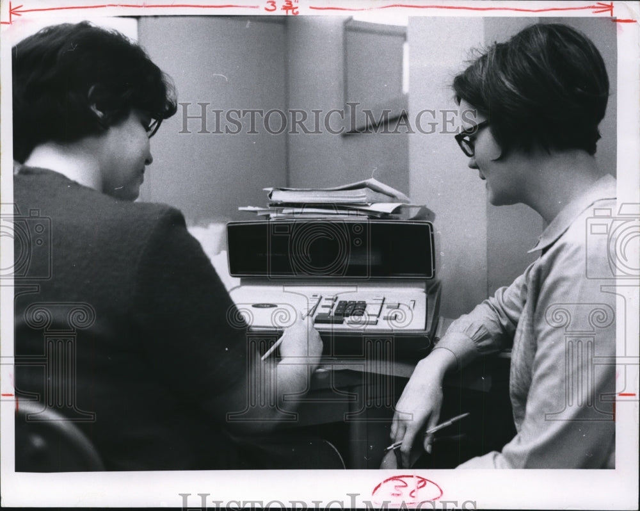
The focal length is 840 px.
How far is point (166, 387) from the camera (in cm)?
111.1
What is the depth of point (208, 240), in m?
1.190
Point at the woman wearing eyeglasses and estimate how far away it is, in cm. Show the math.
Location: (130, 278)
Endpoints: (31, 38), (207, 467)
Apparent size = sqrt((207 - 31)^2 + (467 - 38)^2) = 464 px
Real size: about 64.0 cm
Distance = focal length * real size / apparent size = 840 * 64.0 / 464 = 115.9 cm
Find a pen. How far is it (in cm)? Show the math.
Location: (431, 429)
Endpoints: (384, 450), (468, 413)
Apparent size = sqrt((468 - 384)^2 + (450 - 413)^2) = 92 px
Real size: about 13.1 cm
Distance = focal length * real size / apparent size = 840 * 13.1 / 92 = 119.6 cm
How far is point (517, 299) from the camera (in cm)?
119.1
